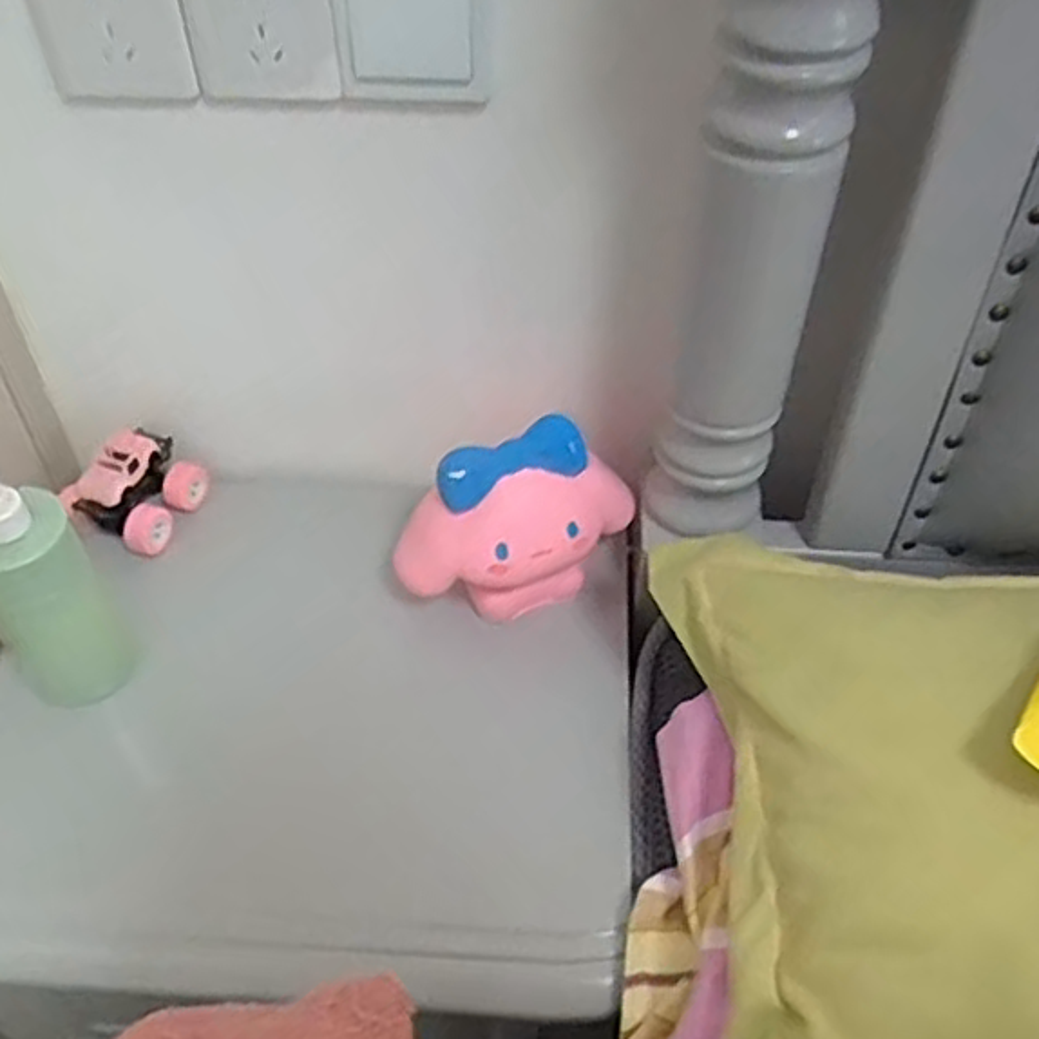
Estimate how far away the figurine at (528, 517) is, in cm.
70.5
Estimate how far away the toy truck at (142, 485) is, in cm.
78.1
